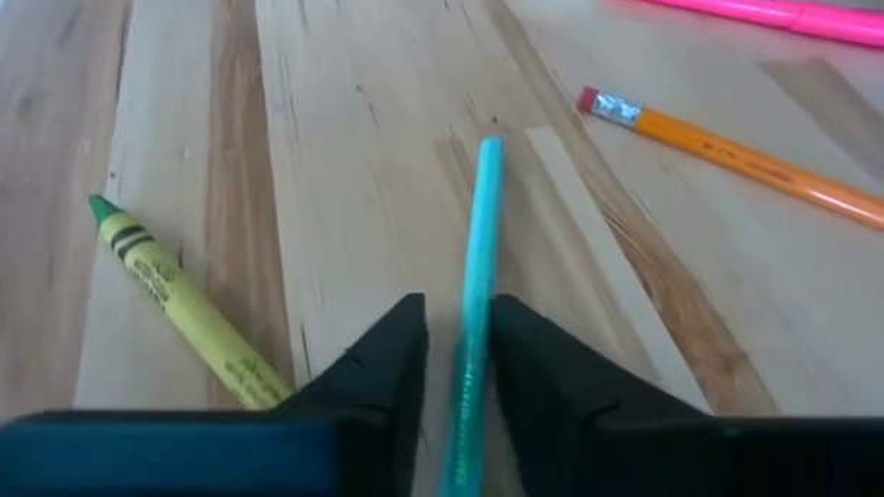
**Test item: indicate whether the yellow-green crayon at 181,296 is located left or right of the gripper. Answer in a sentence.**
In this image, the yellow-green crayon at 181,296 sits on the gripper's left.

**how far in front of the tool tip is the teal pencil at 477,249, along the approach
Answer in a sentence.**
The teal pencil at 477,249 lies ahead of the gripper tips, along the gripper axis, by 0.4 in.

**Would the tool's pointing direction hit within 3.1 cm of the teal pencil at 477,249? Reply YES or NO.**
YES

